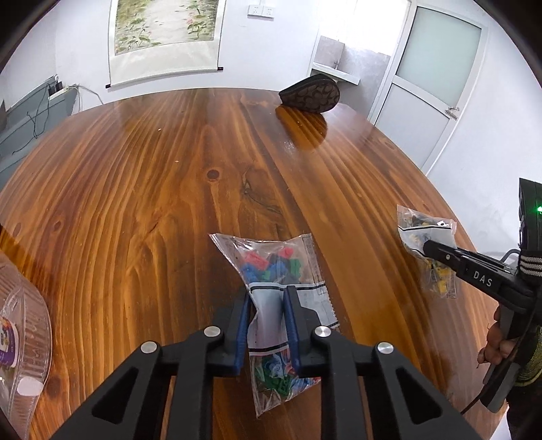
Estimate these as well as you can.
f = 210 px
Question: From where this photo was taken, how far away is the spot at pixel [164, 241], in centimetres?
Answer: Approximately 16.6 centimetres

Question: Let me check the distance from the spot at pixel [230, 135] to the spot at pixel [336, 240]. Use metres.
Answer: Approximately 0.223 metres

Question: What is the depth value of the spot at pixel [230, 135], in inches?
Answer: Approximately 11.5 inches

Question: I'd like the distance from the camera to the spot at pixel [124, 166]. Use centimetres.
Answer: Approximately 21.8 centimetres

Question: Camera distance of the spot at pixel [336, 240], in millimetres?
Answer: Approximately 199 millimetres

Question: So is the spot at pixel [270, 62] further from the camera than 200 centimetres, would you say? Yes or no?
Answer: No

